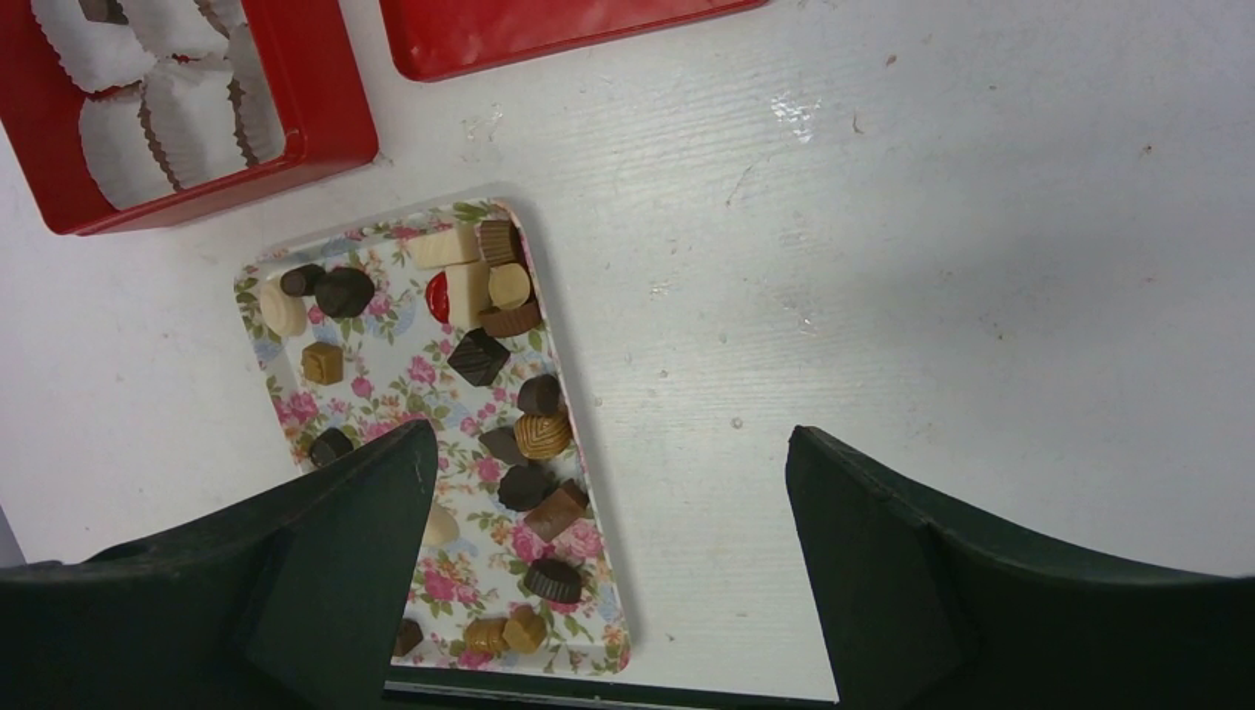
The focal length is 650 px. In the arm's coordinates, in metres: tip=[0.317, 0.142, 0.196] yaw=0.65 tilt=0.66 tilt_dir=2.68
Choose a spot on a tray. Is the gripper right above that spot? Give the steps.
Tray: pixel (403, 385)
Spot straight below the gripper: (737, 287)
Error right in the picture ≈ -0.203 m
Error up in the picture ≈ -0.073 m
Picture right, in the arm's axes = (cos(yaw), sin(yaw)) = (cos(0.65), sin(0.65)) = (0.796, 0.605)
Picture up, in the arm's axes = (-sin(yaw), cos(yaw)) = (-0.605, 0.796)
Move = error right · picture right + error up · picture up = -0.203 · (0.796, 0.605) + (-0.073) · (-0.605, 0.796) = (-0.117, -0.181) m
Goal = tip + move = (0.317, 0.142) + (-0.117, -0.181) = (0.200, -0.039) m
Distance to move = √((-0.117)² + (-0.181)²) = 0.216 m
Lined up (within 0.02 m)? 0.216 ≥ 0.02, so no
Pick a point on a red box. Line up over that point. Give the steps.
Red box: pixel (298, 28)
Spot straight below the gripper: (737, 287)
Error right in the picture ≈ -0.214 m
Error up in the picture ≈ 0.124 m
Picture right, in the arm's axes = (cos(yaw), sin(yaw)) = (cos(0.65), sin(0.65)) = (0.796, 0.605)
Picture up, in the arm's axes = (-sin(yaw), cos(yaw)) = (-0.605, 0.796)
Move = error right · picture right + error up · picture up = -0.214 · (0.796, 0.605) + 0.124 · (-0.605, 0.796) = (-0.245, -0.031) m
Goal = tip + move = (0.317, 0.142) + (-0.245, -0.031) = (0.072, 0.111) m
Distance to move = √((-0.245)² + (-0.031)²) = 0.247 m
Lined up to begin with (within 0.02 m)? 0.247 ≥ 0.02, so no
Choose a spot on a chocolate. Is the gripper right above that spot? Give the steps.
Chocolate: pixel (477, 358)
Spot straight below the gripper: (737, 287)
Error right in the picture ≈ -0.140 m
Error up in the picture ≈ -0.045 m
Picture right, in the arm's axes = (cos(yaw), sin(yaw)) = (cos(0.65), sin(0.65)) = (0.796, 0.605)
Picture up, in the arm's axes = (-sin(yaw), cos(yaw)) = (-0.605, 0.796)
Move = error right · picture right + error up · picture up = -0.140 · (0.796, 0.605) + (-0.045) · (-0.605, 0.796) = (-0.084, -0.121) m
Goal = tip + move = (0.317, 0.142) + (-0.084, -0.121) = (0.233, 0.021) m
Distance to move = √((-0.084)² + (-0.121)²) = 0.147 m
Lined up (within 0.02 m)? 0.147 ≥ 0.02, so no
